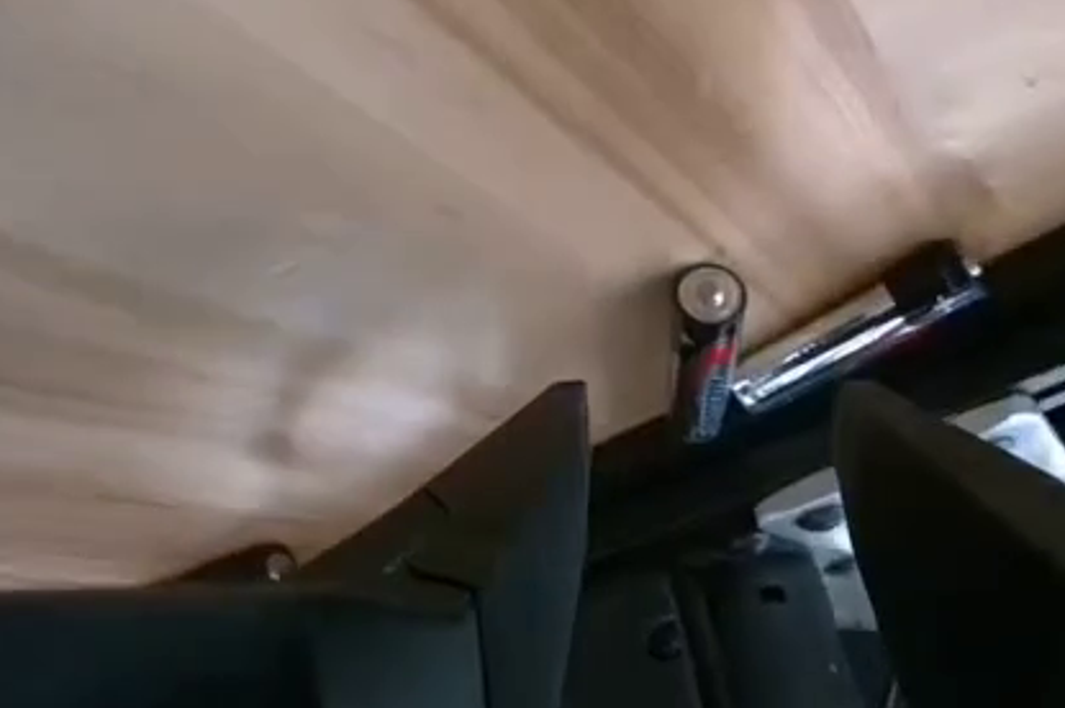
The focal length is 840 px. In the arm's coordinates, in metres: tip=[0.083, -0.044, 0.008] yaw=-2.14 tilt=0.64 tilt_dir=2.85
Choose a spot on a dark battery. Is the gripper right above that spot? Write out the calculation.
Dark battery: at (704, 345)
Going straight down, the gripper lands at: (692, 298)
Gap right in the picture ≈ 0.001 m
Gap up in the picture ≈ -0.008 m
Picture right, in the arm's axes = (cos(yaw), sin(yaw)) = (cos(-2.14), sin(-2.14)) = (-0.539, -0.842)
Picture up, in the arm's axes = (-sin(yaw), cos(yaw)) = (0.842, -0.539)
Move = gap right × picture right + gap up × picture up = 0.001 × (-0.539, -0.842) + (-0.008) × (0.842, -0.539) = (-0.007, 0.003) m
Target = tip + move = (0.083, -0.044) + (-0.007, 0.003) = (0.076, -0.041) m
Distance to move = √((-0.007)² + 0.003²) = 0.008 m
Lined up (within 0.02 m)? 0.008 < 0.02, so yes
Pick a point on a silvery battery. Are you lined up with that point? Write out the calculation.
Silvery battery: at (866, 332)
Going straight down, the gripper lands at: (692, 298)
Gap right in the picture ≈ 0.029 m
Gap up in the picture ≈ -0.014 m
Picture right, in the arm's axes = (cos(yaw), sin(yaw)) = (cos(-2.14), sin(-2.14)) = (-0.539, -0.842)
Picture up, in the arm's axes = (-sin(yaw), cos(yaw)) = (0.842, -0.539)
Move = gap right × picture right + gap up × picture up = 0.029 × (-0.539, -0.842) + (-0.014) × (0.842, -0.539) = (-0.027, -0.017) m
Target = tip + move = (0.083, -0.044) + (-0.027, -0.017) = (0.056, -0.061) m
Distance to move = √((-0.027)² + (-0.017)²) = 0.032 m
Lined up (within 0.02 m)? 0.032 ≥ 0.02, so no
